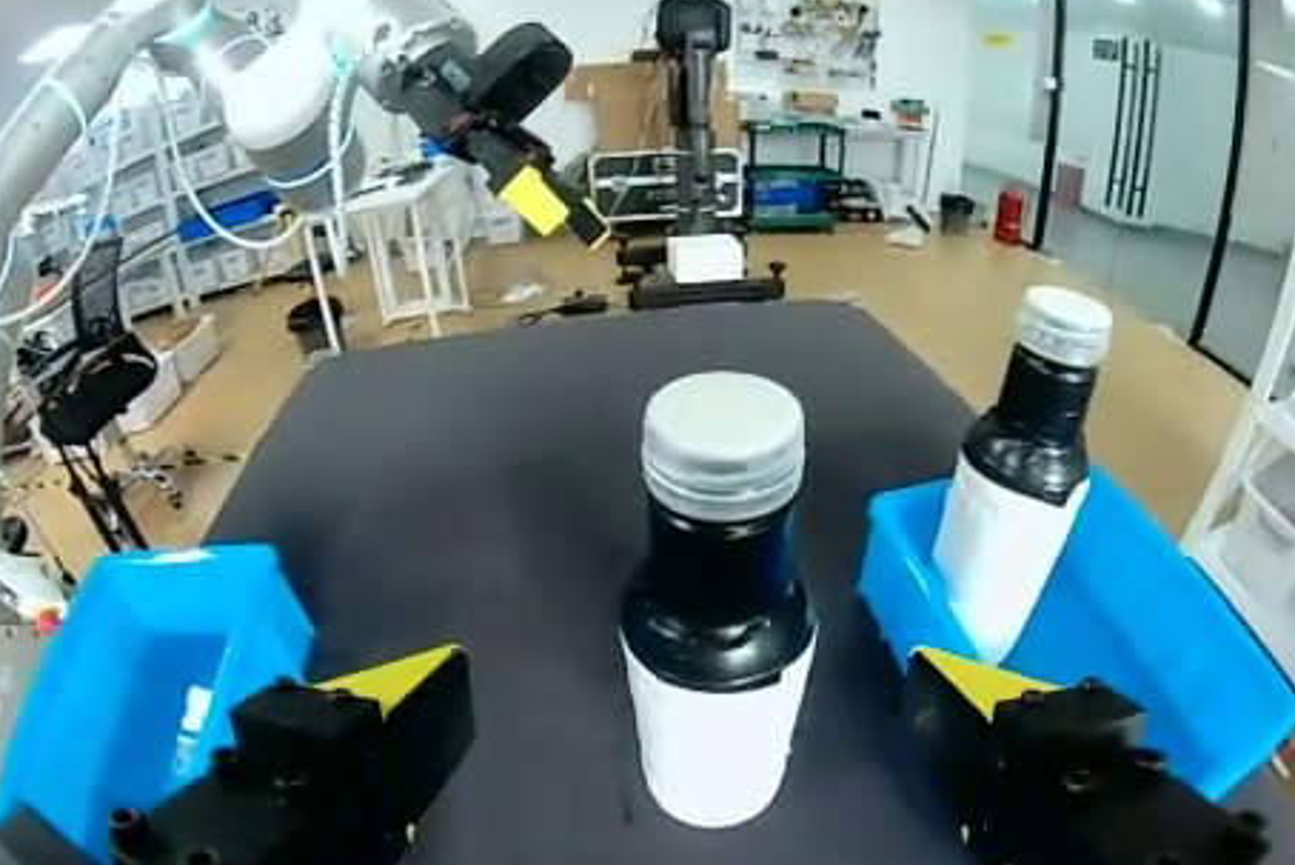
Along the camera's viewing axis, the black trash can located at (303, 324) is 2.054 metres out.
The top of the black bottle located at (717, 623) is 0.196 metres above the table.
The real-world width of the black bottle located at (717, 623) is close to 0.056 metres.
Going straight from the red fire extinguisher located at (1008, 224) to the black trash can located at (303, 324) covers 4.318 metres.
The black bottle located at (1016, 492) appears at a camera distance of 0.231 metres.
